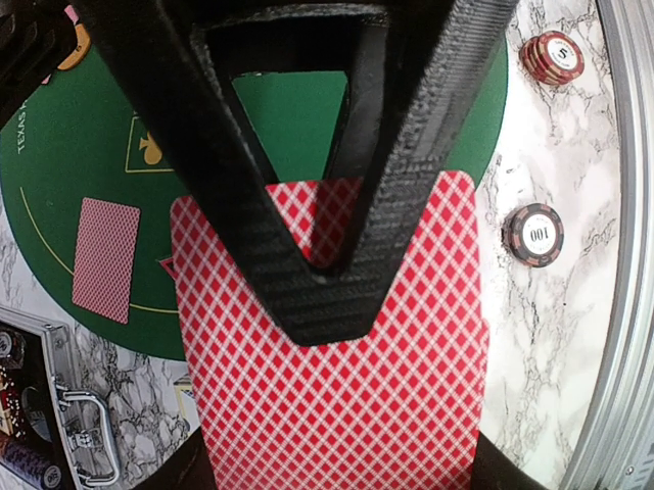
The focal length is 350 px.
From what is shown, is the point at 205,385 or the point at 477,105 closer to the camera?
the point at 205,385

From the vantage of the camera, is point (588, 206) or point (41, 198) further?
point (41, 198)

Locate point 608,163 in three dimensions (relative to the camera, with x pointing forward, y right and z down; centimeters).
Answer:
(19.5, 20.5, -6.6)

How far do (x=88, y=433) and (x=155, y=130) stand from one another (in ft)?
1.03

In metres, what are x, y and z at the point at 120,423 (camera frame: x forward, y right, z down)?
(0.235, -0.185, 0.149)

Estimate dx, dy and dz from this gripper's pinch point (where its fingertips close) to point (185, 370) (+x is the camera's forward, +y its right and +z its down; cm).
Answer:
(13.3, -10.9, 3.3)

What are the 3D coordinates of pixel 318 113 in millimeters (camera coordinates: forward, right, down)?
(208, -10, -88)

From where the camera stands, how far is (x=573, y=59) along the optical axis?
0.580 ft

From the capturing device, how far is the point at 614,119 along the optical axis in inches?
7.55

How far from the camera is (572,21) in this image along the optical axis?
0.621 ft

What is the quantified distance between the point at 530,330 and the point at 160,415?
0.935 ft

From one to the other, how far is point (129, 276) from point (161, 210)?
56mm

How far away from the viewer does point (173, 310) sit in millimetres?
222

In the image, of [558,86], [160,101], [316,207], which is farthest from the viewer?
[558,86]

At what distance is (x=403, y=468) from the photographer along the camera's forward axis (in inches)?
2.53

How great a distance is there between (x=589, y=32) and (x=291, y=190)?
11.96 inches

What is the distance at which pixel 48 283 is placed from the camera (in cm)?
23.2

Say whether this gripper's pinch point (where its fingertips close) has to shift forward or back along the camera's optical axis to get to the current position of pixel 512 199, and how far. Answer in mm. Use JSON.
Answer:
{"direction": "forward", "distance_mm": 110}

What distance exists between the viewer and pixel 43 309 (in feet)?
0.78

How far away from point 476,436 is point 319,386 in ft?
0.12

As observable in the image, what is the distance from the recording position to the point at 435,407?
0.06 m

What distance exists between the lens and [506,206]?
0.667 ft

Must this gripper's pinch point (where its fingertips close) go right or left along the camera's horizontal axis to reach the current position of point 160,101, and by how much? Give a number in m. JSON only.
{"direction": "left", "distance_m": 0.022}

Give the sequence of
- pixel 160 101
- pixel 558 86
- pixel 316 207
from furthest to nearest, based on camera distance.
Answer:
pixel 558 86
pixel 316 207
pixel 160 101

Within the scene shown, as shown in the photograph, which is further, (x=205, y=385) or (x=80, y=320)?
(x=80, y=320)

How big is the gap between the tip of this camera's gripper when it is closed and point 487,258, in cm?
15.8

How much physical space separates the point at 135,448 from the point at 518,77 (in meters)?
0.43
